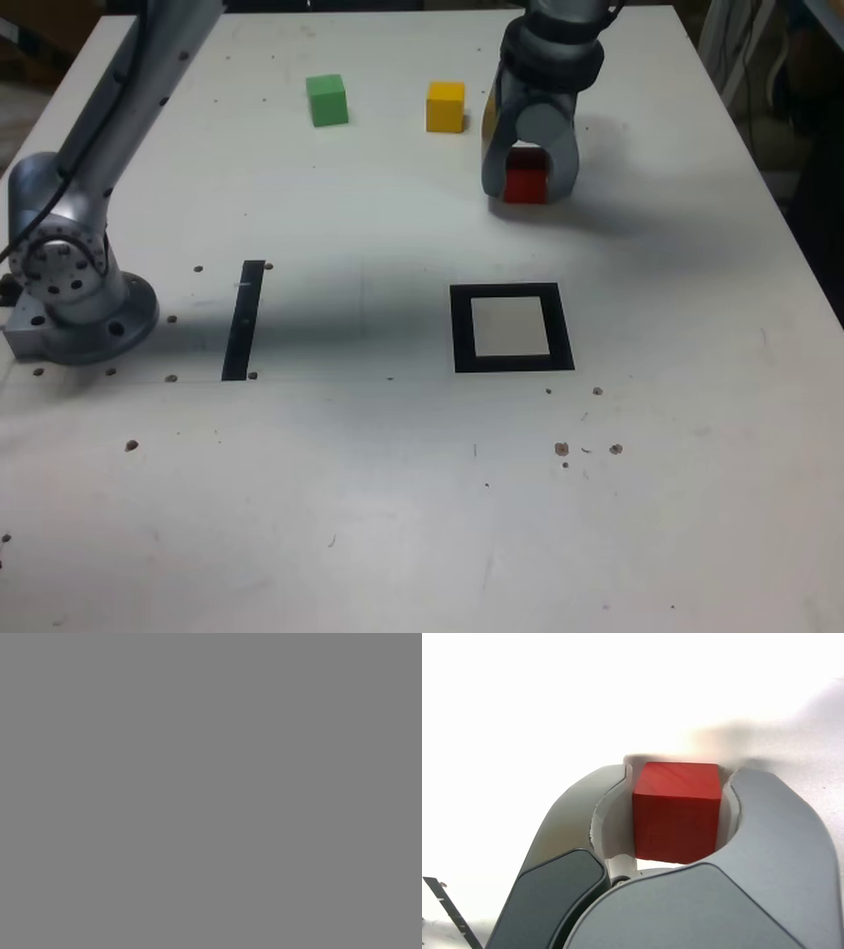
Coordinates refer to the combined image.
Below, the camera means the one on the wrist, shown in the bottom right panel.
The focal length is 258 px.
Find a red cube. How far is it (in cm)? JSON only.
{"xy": [676, 811], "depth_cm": 11.5}
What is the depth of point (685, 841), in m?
0.12
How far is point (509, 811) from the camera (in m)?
0.20
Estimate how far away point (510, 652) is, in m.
0.14
